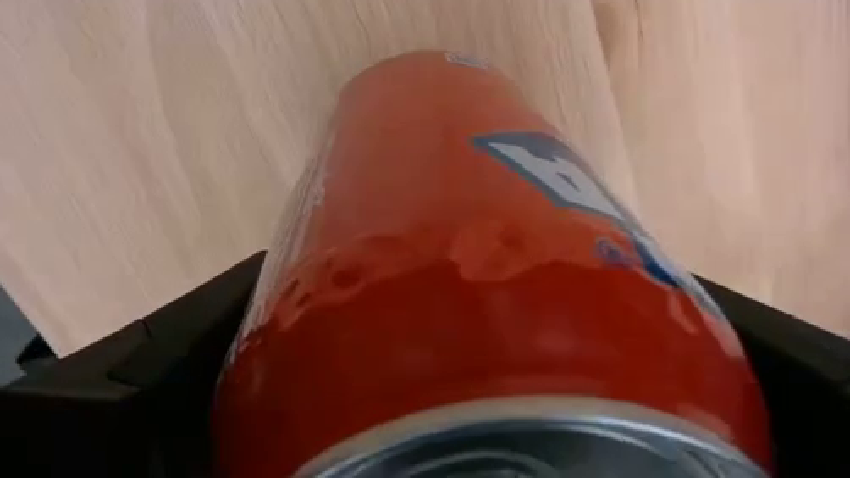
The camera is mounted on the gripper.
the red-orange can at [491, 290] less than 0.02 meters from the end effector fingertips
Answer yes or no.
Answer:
No
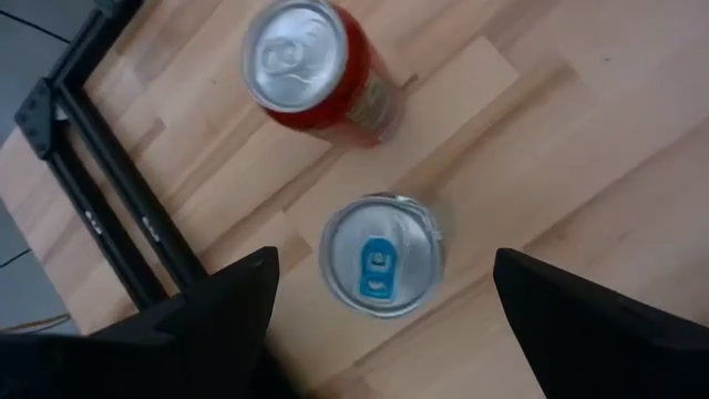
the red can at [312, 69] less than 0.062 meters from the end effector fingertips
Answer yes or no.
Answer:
No
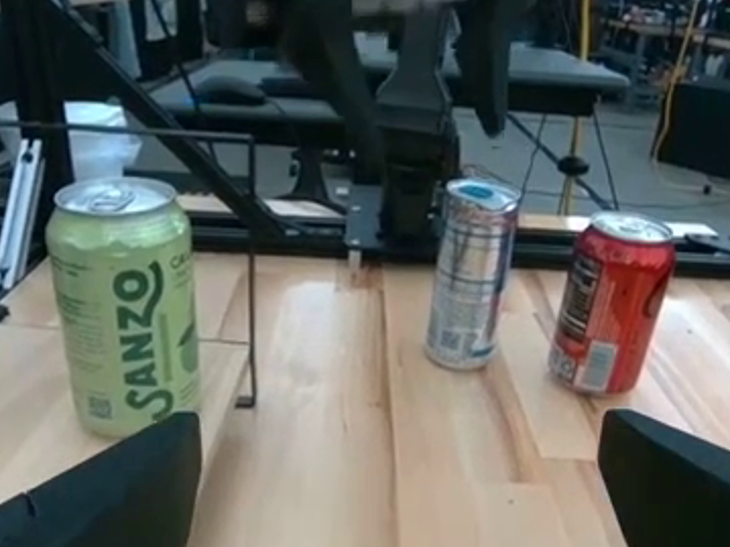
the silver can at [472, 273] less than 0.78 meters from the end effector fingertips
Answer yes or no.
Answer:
Yes
